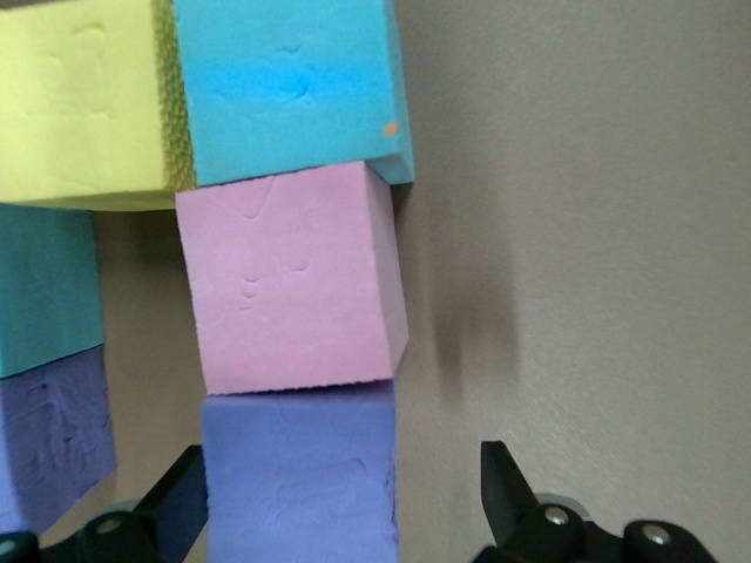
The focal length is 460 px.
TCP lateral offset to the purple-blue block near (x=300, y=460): 12 mm left
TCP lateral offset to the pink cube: 14 mm left
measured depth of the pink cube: 130 mm
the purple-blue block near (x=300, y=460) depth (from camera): 132 mm
